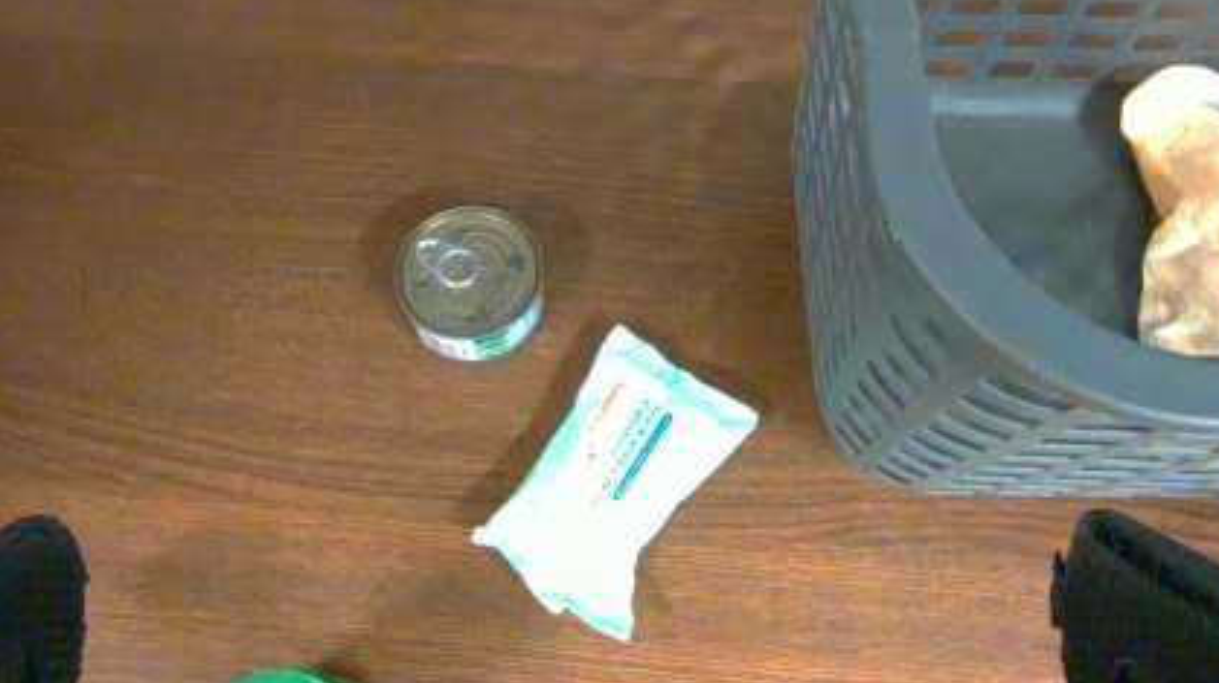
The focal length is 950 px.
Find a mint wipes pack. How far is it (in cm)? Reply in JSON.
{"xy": [650, 434], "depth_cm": 44.9}
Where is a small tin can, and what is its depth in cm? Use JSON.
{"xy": [469, 265], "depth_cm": 48.5}
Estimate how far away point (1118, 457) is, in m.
0.323
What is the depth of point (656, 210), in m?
0.539
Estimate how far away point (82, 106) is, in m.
0.568
